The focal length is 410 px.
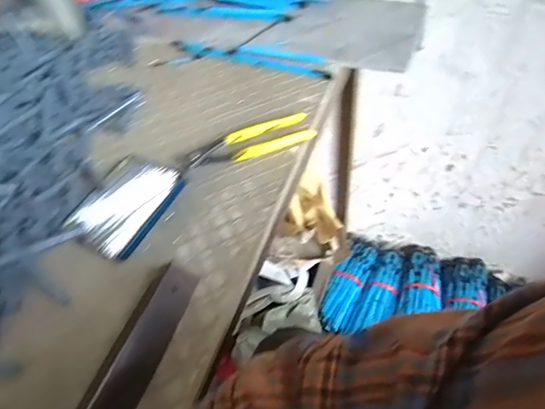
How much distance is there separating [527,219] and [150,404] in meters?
0.96

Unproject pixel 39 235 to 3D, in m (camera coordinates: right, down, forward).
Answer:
(-0.251, 0.033, 0.447)

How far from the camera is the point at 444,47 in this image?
73.9 cm

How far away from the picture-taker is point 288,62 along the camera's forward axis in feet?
2.08

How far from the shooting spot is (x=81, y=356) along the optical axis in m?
0.40

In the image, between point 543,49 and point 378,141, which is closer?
point 543,49

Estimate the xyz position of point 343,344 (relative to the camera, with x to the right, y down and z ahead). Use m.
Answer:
(0.037, 0.072, 0.215)

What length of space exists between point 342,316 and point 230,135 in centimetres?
70.5

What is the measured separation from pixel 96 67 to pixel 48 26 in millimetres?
97

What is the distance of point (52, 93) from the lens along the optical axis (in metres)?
0.61

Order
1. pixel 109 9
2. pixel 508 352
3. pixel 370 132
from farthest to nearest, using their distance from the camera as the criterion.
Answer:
pixel 370 132
pixel 109 9
pixel 508 352

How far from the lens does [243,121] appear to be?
0.57 meters

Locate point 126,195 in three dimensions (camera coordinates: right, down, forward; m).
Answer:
(-0.172, -0.011, 0.492)

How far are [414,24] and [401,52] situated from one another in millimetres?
68

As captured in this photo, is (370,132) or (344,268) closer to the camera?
(370,132)

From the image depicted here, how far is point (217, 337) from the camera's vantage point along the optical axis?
383mm

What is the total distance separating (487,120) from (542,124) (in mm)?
96

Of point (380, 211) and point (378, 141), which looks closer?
point (378, 141)

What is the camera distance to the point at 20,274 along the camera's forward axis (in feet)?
1.39

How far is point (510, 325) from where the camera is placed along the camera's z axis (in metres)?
0.18

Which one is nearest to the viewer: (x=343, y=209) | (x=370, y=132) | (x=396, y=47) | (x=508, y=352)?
(x=508, y=352)

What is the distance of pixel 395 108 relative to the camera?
88.3cm

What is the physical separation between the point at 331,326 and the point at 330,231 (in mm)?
252
